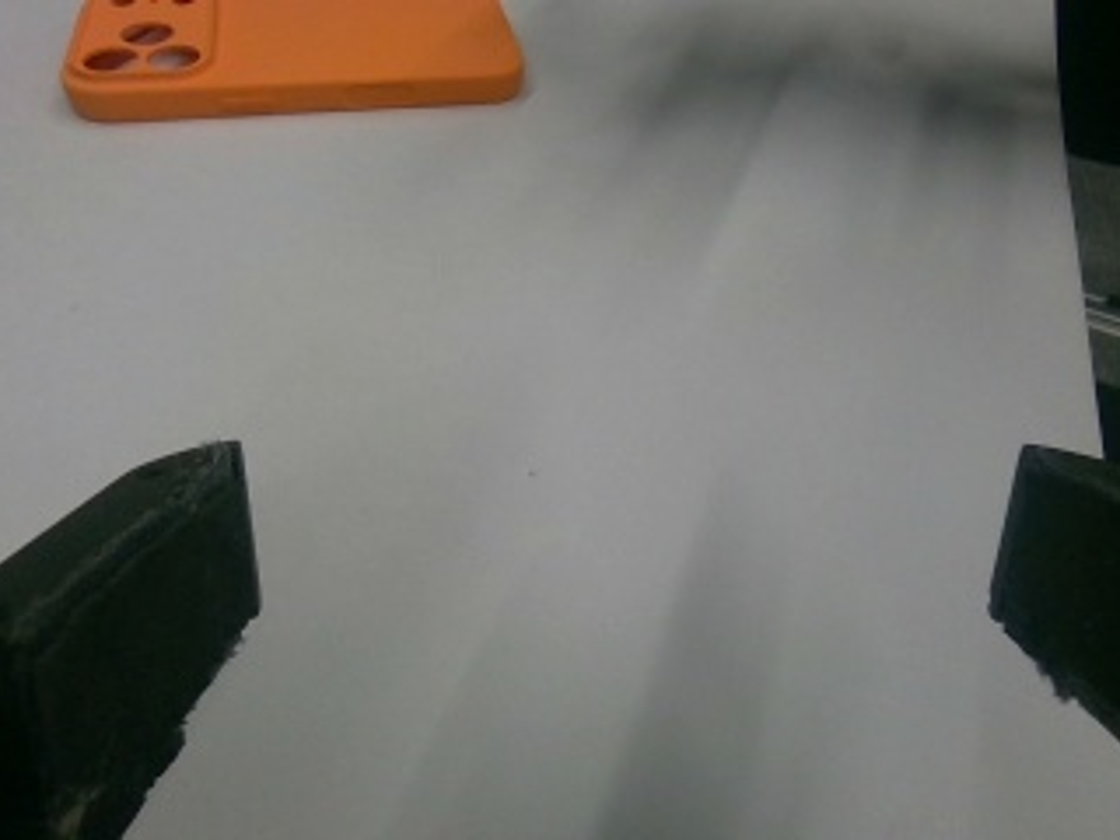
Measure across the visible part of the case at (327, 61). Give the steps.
True size ~ 14.9 cm
Edge pixels: (64, 61), (523, 61)
Size in the image = 523 - 64 = 459 px
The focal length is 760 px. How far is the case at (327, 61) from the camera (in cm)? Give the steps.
Depth = focal length * true size / size in the image = 760 * 14.9 / 459 = 24.7 cm
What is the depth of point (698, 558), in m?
0.166
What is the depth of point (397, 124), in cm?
25.7
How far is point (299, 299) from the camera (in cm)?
20.2
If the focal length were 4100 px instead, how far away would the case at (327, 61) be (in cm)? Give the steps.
Depth = focal length * true size / size in the image = 4100 * 14.9 / 459 = 133.1 cm
